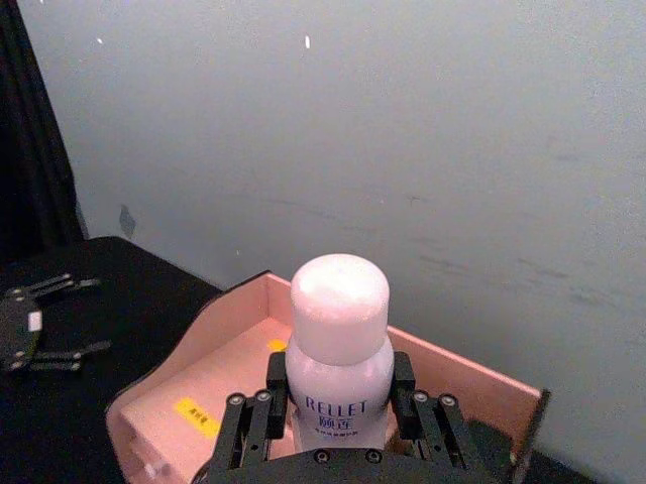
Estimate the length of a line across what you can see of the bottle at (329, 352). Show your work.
True size ~ 3.8 cm
Endpoints: (285, 354), (391, 350)
Size in pixels = sqrt((391 - 285)**2 + (354 - 350)**2) = 106 px
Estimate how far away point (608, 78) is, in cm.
26.8
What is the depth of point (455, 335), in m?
0.410
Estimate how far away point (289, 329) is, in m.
0.423
